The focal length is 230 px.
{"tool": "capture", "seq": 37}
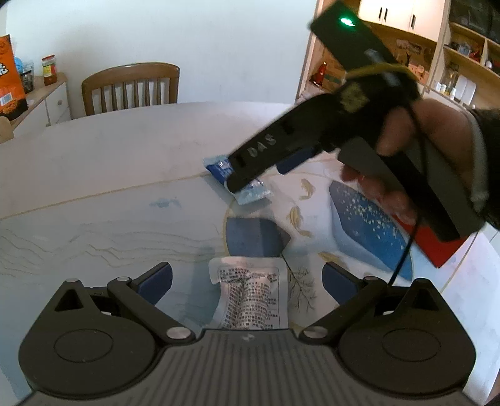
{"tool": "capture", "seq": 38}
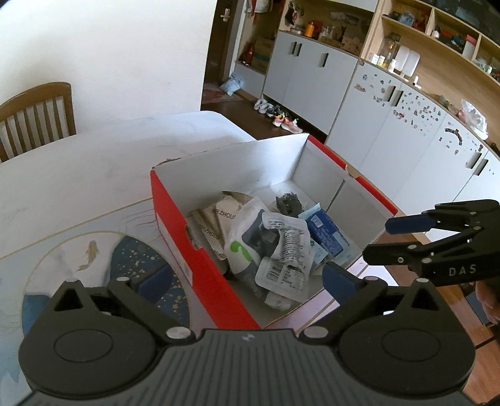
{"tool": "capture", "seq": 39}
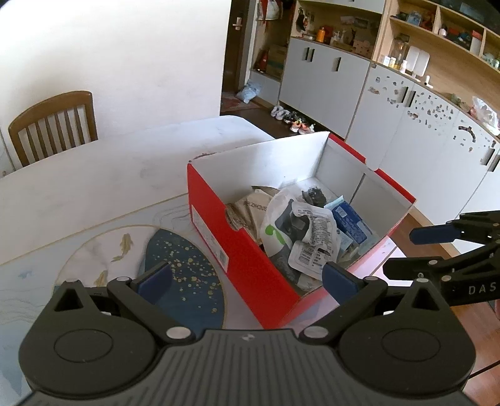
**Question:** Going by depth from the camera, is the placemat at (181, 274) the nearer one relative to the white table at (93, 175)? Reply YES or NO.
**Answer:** YES

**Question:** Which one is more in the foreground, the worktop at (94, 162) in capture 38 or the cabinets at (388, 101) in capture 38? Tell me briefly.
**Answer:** Looks like the worktop.

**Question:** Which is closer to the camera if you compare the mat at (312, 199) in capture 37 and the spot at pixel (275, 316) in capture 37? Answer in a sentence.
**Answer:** The spot at pixel (275, 316) in capture 37 sits closer.

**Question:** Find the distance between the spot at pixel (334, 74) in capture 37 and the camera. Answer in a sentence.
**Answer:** It's roughly 226.7 cm from the lens.

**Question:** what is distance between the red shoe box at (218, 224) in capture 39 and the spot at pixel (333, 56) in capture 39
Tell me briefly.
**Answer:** Straight line: 212.6 cm.

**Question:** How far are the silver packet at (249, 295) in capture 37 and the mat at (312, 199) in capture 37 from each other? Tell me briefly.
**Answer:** Estimated: 17.1 cm.

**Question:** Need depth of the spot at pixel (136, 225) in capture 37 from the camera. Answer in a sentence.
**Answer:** I'd say 22.7 cm.

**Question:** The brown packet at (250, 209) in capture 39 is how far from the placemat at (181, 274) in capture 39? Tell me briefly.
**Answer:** Straight line: 13.1 cm.

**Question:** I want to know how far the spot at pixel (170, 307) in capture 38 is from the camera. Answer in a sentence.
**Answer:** That's 24.6 cm.

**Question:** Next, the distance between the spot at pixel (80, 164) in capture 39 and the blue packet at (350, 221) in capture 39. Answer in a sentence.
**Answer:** That's roughly 54.4 cm.

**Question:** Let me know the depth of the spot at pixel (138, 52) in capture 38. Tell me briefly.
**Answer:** About 83.0 cm.

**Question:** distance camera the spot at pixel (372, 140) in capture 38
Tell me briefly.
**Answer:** Roughly 161.4 cm from the viewpoint.

